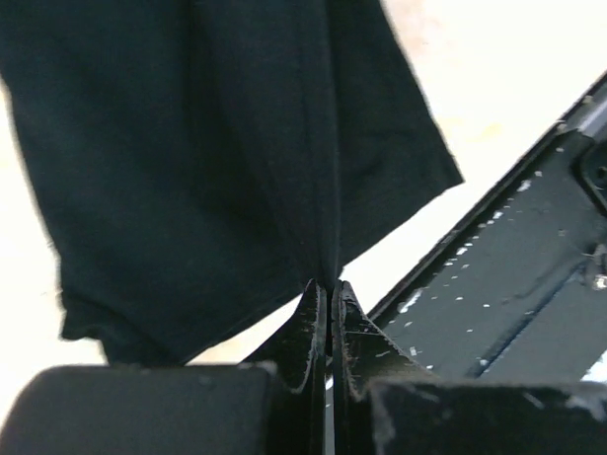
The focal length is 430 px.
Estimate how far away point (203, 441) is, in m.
0.030
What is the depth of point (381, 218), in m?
0.227
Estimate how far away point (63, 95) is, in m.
0.187
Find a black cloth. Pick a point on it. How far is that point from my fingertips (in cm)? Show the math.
Where the fingertips would meet: pixel (330, 292), depth: about 14.9 cm
Black cloth: pixel (174, 91), depth: about 19.8 cm
Ahead = object depth - fingertip depth = 19.8 - 14.9 = 4.9 cm
Right of the fingertips: about -7.3 cm
Down from the fingertips: about -8.7 cm
Straight-line distance = sqrt(ahead^2 + right^2 + down^2) = sqrt(4.9^2 + (-7.3)^2 + (-8.7)^2) = 12.4 cm
